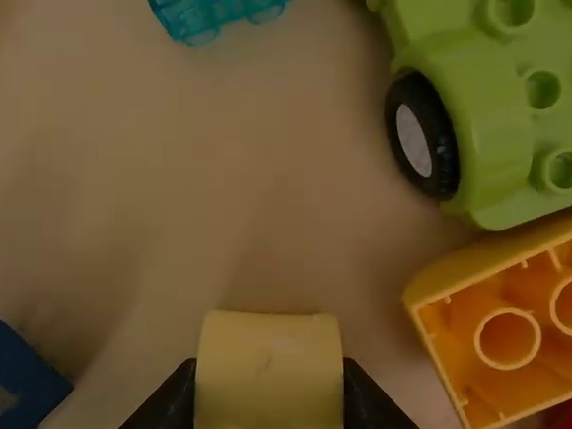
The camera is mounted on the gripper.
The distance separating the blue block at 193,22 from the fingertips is 87 mm.
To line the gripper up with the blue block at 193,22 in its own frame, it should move 17 mm left and 79 mm up.
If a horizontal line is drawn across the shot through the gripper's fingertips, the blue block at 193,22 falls above it.
